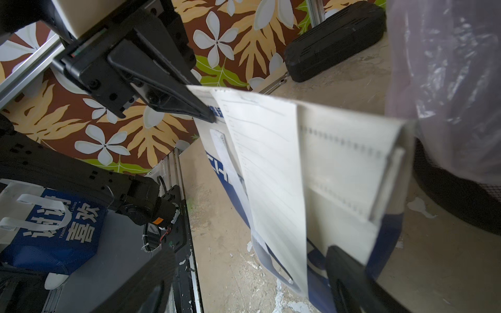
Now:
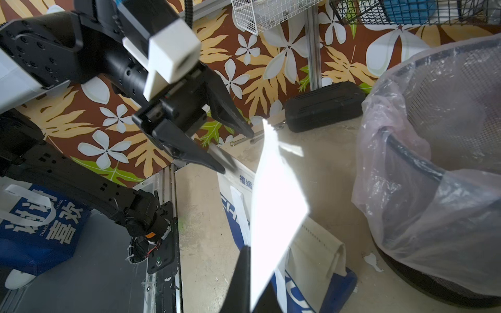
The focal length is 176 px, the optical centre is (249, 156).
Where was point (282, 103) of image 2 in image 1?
[282, 55]
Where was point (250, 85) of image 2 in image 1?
[240, 41]
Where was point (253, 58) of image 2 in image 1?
[238, 5]
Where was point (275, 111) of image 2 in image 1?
[275, 67]
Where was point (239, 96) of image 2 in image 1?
[231, 57]
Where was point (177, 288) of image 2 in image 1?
[192, 270]
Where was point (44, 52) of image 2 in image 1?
out of view
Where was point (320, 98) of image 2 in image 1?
[325, 32]
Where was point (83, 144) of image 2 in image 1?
[78, 142]
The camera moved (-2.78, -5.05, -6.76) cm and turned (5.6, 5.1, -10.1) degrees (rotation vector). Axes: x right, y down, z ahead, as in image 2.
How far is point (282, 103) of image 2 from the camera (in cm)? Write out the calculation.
Match in image 1: (282, 55)
Lens distortion: small, but non-square pixels can throw off triangulation
Estimated depth ≈ 82.6 cm
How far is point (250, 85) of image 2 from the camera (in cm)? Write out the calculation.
Match in image 1: (240, 41)
Lens distortion: small, but non-square pixels can throw off triangulation
Estimated depth ≈ 71.7 cm
